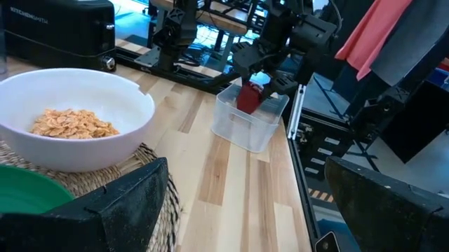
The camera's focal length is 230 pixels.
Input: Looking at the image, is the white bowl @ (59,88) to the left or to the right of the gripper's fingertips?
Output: left
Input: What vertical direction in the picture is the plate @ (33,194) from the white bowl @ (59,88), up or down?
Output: down
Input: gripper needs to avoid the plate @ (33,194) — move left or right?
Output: right
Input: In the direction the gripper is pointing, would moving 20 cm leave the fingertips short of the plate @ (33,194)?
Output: no
